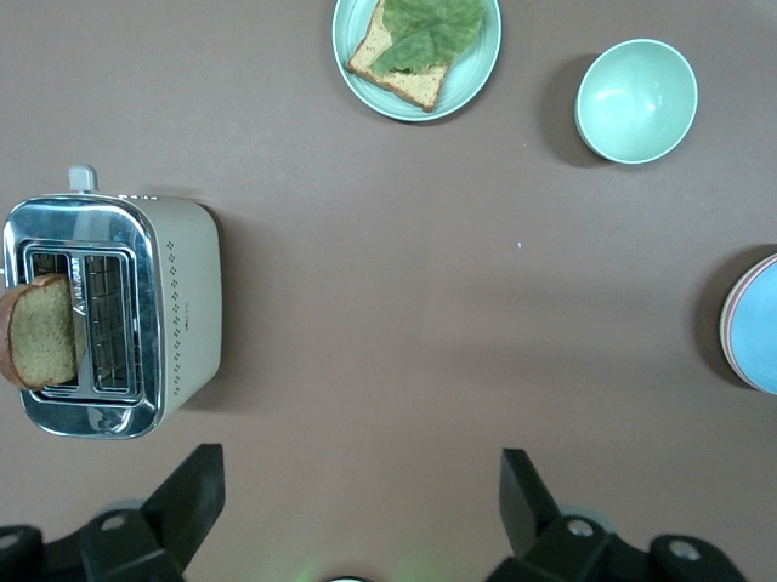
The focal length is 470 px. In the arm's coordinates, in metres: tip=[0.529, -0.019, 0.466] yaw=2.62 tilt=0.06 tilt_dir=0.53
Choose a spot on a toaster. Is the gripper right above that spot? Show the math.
Toaster: pixel (139, 255)
Spot straight below the gripper: (394, 294)
Gap right in the picture ≈ -0.240 m
Gap up in the picture ≈ 0.067 m
Picture right, in the arm's axes = (cos(yaw), sin(yaw)) = (cos(2.62), sin(2.62)) = (-0.867, 0.498)
Picture up, in the arm's axes = (-sin(yaw), cos(yaw)) = (-0.498, -0.867)
Move = gap right × picture right + gap up × picture up = -0.240 × (-0.867, 0.498) + 0.067 × (-0.498, -0.867) = (0.175, -0.178) m
Target = tip + move = (0.529, -0.019) + (0.175, -0.178) = (0.704, -0.197) m
Length of the move = √(0.175² + (-0.178)²) = 0.250 m
Lined up (within 0.02 m)? 0.250 ≥ 0.02, so no
